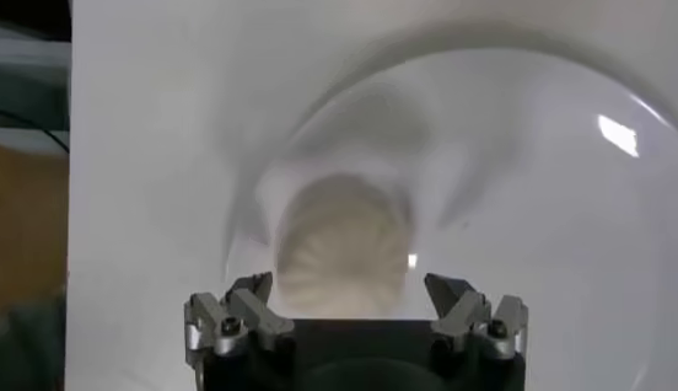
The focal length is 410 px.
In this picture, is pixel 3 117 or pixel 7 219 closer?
pixel 3 117

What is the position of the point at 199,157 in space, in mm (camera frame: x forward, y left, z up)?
(256, 88, 24)

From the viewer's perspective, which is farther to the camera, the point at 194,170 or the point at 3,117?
the point at 3,117

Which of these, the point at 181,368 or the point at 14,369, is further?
the point at 14,369

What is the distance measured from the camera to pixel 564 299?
26.6 cm

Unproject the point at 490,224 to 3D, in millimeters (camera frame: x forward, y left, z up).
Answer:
(259, -96, -18)

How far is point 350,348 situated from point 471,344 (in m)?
0.046

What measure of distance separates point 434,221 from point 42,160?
1.066 metres

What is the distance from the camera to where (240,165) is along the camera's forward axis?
0.842 feet

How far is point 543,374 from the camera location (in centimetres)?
27.2

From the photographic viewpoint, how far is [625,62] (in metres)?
0.255

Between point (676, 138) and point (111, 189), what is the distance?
0.351 meters

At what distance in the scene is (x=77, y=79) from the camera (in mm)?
250

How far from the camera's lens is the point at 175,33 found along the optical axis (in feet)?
0.817

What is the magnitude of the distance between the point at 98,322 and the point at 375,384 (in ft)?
0.714

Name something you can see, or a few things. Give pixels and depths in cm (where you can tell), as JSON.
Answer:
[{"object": "baozi", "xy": [345, 244]}, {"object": "plate", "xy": [547, 178], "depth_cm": 25.5}]

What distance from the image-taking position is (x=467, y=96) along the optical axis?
0.797 ft

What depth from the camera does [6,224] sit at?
993mm
